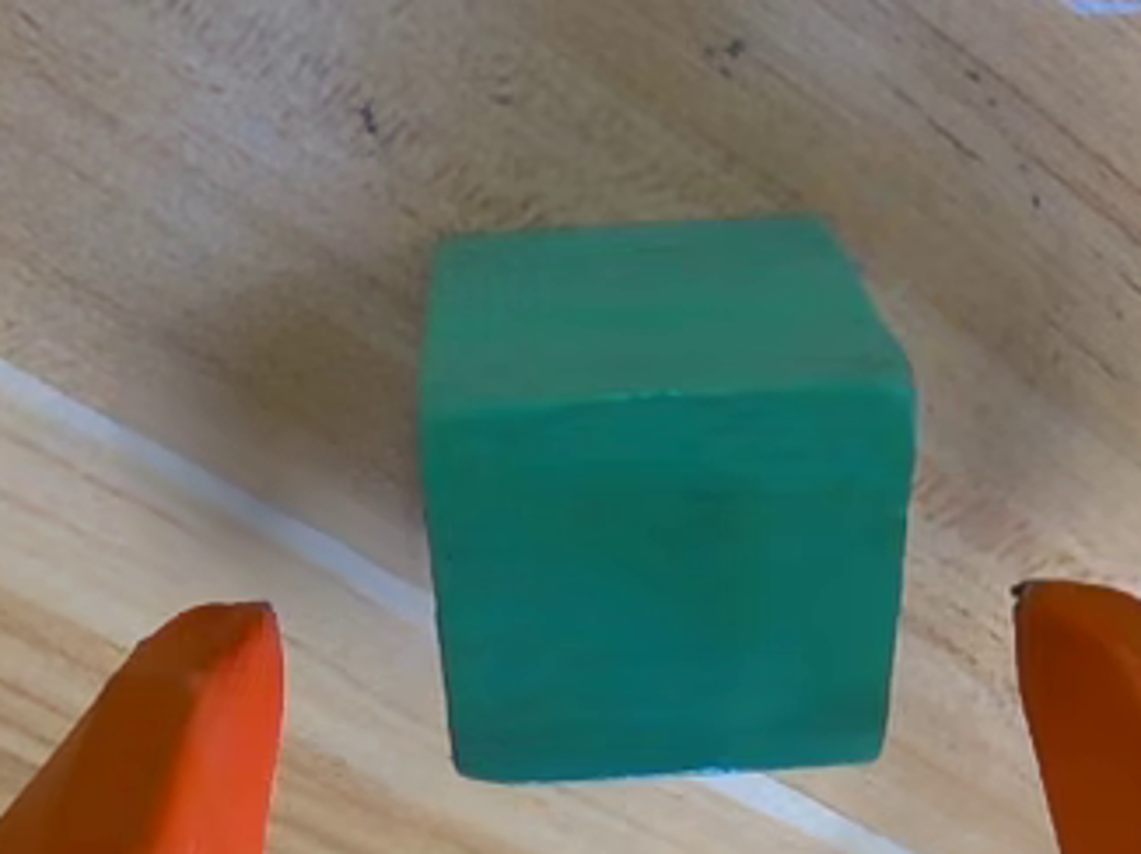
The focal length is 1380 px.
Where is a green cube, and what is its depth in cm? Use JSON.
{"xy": [666, 491], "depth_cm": 11.2}
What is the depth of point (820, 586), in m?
0.118
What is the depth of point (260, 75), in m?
0.133
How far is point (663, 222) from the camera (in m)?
0.142
